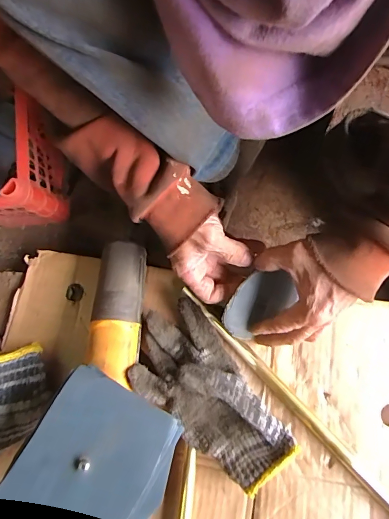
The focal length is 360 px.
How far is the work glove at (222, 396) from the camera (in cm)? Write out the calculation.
Edges: (143, 315), (279, 471)
True span ≈ 23.9 cm
Span in pixels = sqrt((279 - 143)^2 + (471 - 315)^2) = 207 px
Distance from the camera = focal length * true span / span in pixels = 360 * 23.9 / 207 = 41.6 cm
